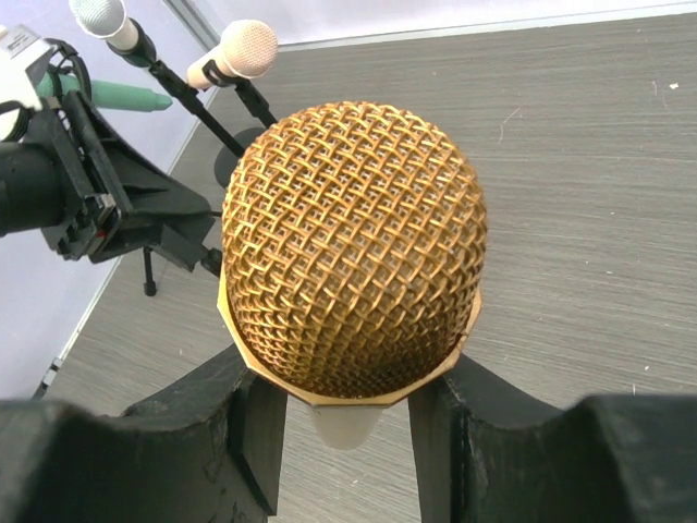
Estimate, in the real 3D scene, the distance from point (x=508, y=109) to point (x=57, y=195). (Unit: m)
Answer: My estimate is 0.479 meters.
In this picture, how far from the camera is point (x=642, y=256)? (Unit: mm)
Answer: Point (x=642, y=256) sits about 419 millimeters away.
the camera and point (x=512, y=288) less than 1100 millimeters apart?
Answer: yes
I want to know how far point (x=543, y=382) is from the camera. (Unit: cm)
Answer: Maybe 40.8 centimeters.
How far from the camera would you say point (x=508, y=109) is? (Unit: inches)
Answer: 22.1 inches, roughly.
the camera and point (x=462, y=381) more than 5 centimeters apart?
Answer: yes
